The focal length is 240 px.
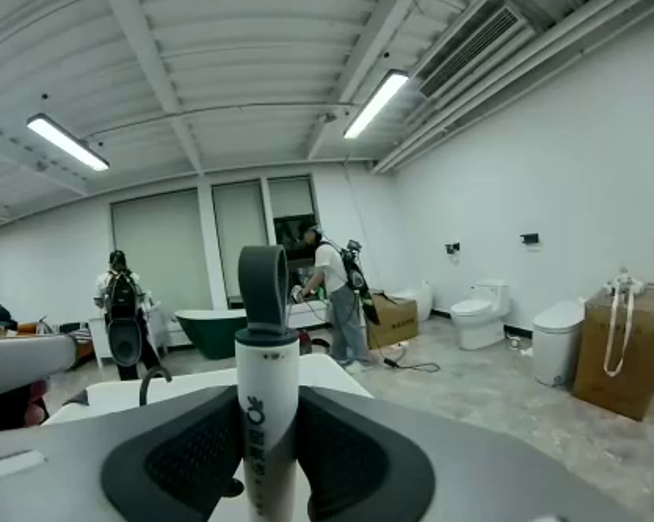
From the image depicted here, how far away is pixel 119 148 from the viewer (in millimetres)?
1944

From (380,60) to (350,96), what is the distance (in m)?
0.438

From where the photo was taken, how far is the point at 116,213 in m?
2.716

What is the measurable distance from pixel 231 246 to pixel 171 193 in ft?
4.178

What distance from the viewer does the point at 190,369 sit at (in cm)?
234.2

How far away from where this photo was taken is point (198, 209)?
3.172m

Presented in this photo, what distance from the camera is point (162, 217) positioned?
2.978m

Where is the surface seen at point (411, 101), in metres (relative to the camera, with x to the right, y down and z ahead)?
(1.086, -1.885, 2.557)

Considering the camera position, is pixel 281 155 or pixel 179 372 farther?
pixel 281 155

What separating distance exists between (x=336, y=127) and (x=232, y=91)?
1.483 meters

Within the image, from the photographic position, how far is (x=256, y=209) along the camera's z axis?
353.1 cm

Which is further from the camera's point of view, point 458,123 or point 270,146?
point 270,146

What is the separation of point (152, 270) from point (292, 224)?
2.293 metres

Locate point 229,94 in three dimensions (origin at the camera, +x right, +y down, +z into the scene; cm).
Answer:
(-86.0, -162.8, 187.4)

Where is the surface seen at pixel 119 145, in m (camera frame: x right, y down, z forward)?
(-2.300, -1.392, 1.895)

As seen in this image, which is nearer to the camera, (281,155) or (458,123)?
(458,123)

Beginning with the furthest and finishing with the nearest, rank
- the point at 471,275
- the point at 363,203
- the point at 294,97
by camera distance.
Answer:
the point at 363,203, the point at 471,275, the point at 294,97

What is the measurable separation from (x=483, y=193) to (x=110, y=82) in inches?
150.06

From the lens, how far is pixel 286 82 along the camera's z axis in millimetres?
1932

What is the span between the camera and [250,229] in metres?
3.504

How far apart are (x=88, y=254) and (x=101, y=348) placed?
1.498 m

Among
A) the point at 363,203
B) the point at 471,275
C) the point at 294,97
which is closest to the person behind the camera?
the point at 294,97

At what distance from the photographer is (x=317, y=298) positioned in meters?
3.743
